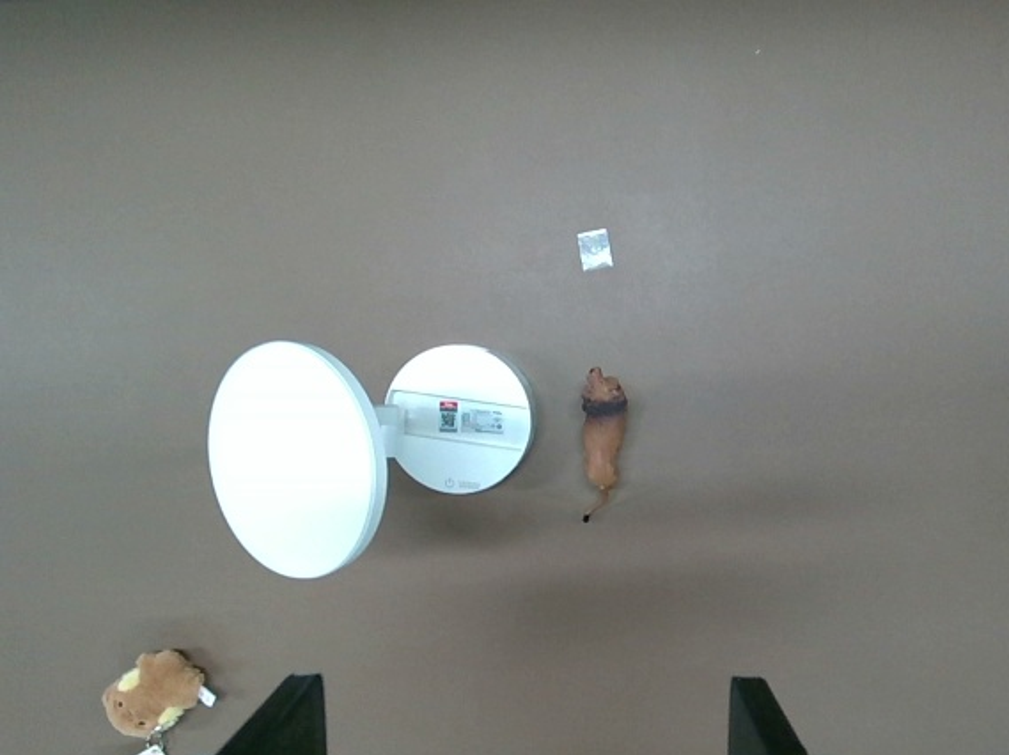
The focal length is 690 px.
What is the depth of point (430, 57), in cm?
54.0
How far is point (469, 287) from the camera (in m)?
0.558
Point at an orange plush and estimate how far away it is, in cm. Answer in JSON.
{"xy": [155, 695], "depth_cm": 58.2}
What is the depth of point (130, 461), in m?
0.595
